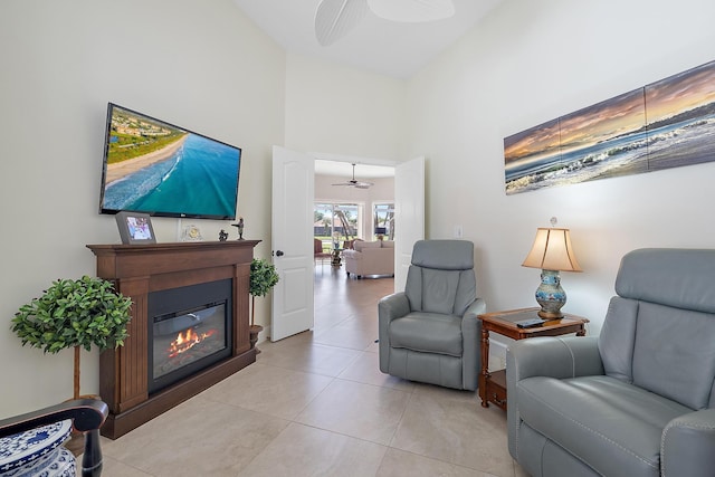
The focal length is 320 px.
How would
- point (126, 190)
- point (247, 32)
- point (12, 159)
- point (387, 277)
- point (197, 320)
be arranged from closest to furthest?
point (12, 159) < point (126, 190) < point (197, 320) < point (247, 32) < point (387, 277)

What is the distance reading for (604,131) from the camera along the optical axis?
2.13 m

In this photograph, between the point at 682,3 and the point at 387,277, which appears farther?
the point at 387,277

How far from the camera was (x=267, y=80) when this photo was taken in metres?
3.58

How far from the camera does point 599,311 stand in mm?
2184

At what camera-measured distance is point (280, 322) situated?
3570 millimetres

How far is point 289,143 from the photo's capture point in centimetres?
388

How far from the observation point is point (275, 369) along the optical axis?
2.80 m

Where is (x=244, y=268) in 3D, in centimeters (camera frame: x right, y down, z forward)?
(-104, 28, 292)

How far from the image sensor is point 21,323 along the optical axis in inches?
61.4

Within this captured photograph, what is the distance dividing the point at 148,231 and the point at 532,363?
241cm

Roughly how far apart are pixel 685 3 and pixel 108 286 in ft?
11.5

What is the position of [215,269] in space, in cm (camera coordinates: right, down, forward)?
(-116, 26, 260)

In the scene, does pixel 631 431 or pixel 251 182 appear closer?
pixel 631 431

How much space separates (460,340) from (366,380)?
2.74 ft

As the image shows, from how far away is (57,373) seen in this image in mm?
1825

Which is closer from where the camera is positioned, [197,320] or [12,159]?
[12,159]

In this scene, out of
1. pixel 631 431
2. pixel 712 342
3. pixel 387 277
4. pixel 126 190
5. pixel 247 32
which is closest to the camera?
pixel 631 431

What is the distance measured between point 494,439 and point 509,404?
0.39 meters

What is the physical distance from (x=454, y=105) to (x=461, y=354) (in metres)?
2.70

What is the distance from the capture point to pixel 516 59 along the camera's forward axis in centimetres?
284

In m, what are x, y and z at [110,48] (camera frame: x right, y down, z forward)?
(-1.60, -1.23, 2.06)

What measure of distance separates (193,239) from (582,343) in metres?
2.78
